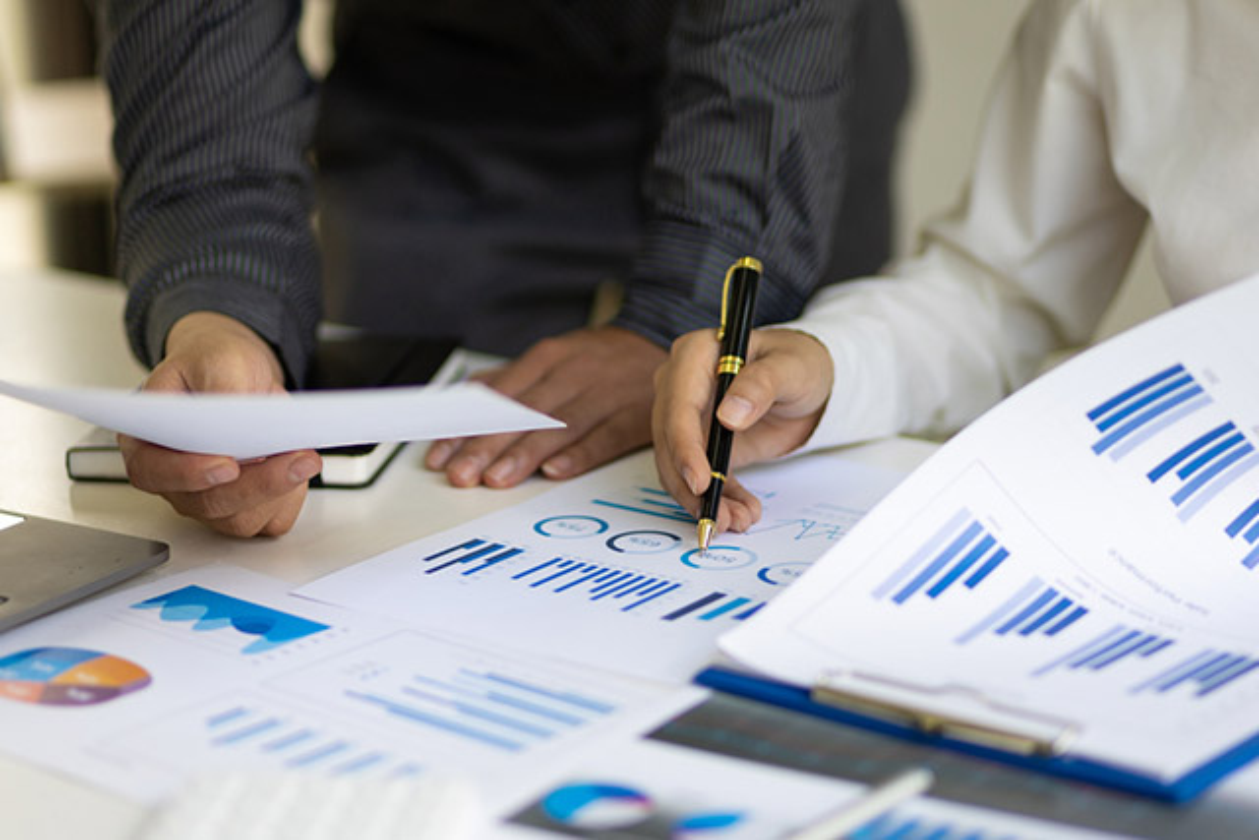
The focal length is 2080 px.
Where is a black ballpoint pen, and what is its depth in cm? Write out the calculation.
Pixel: (726, 374)
Edge pixels: (703, 547), (746, 256)
Size in pixels = sqrt((746 - 703)^2 + (547 - 256)^2) = 294 px
True size ≈ 13.7 cm
Depth = focal length * true size / size in pixels = 2080 * 13.7 / 294 = 96.9 cm
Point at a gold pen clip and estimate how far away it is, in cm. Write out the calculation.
Pixel: (726, 288)
Edge pixels: (717, 339), (748, 256)
Size in pixels = sqrt((748 - 717)^2 + (339 - 256)^2) = 89 px
True size ≈ 4.2 cm
Depth = focal length * true size / size in pixels = 2080 * 4.2 / 89 = 98.2 cm
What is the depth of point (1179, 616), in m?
0.825
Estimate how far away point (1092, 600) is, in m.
0.832
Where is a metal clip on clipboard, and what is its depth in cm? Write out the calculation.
Pixel: (939, 720)
Edge pixels: (813, 685), (1073, 740)
Size in pixels = sqrt((1073 - 813)^2 + (740 - 685)^2) = 266 px
True size ≈ 9.5 cm
Depth = focal length * true size / size in pixels = 2080 * 9.5 / 266 = 74.3 cm
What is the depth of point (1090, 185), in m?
1.168
